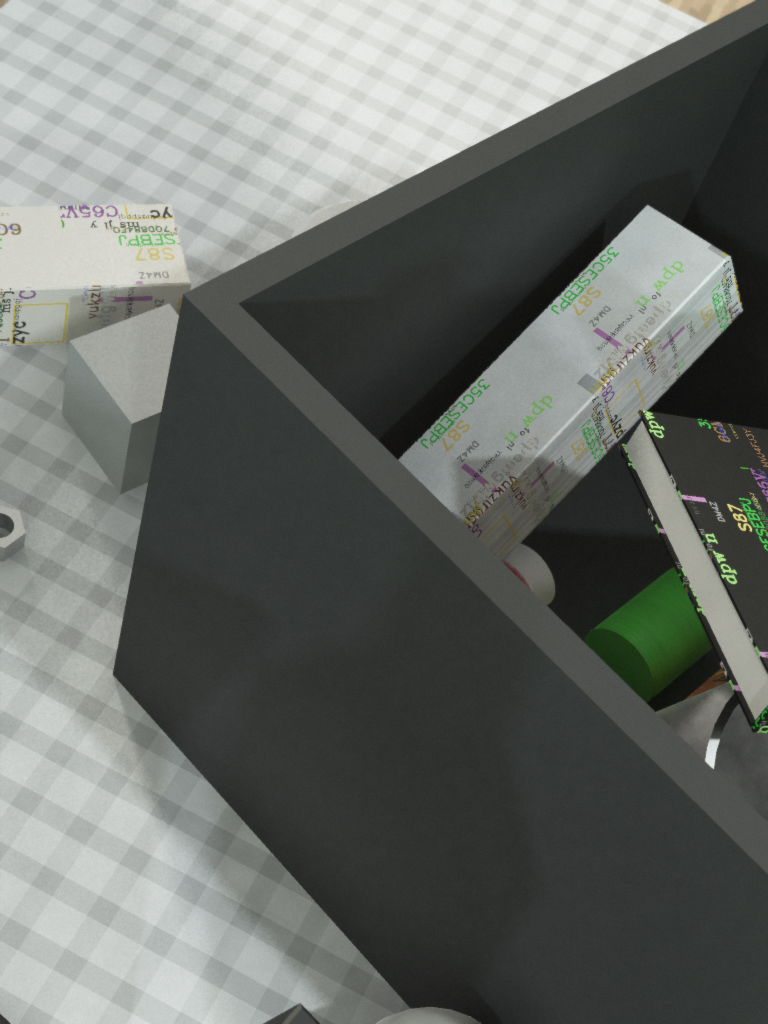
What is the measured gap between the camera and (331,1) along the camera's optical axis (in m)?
0.94

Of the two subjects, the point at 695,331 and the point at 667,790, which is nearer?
the point at 667,790

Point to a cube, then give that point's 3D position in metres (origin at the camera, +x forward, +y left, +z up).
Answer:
(120, 392), at (0.689, 0.107, 0.048)

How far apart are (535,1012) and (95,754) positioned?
0.20 metres

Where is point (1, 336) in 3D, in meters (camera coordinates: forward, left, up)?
(0.745, 0.167, 0.077)

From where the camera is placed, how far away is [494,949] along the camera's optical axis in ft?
1.80

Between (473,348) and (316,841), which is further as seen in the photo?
(473,348)

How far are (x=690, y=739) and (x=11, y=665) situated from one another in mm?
281

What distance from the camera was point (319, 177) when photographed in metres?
0.86

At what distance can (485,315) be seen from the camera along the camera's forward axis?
646 millimetres

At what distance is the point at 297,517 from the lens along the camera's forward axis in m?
0.51

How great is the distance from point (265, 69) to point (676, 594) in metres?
0.38

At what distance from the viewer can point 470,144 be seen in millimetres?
899

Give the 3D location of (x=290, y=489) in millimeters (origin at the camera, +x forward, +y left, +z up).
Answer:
(503, 28, 7)

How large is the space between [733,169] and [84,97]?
1.114 ft

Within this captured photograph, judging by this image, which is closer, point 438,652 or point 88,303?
point 438,652

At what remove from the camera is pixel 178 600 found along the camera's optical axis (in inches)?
23.37

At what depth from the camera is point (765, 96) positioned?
2.202 feet
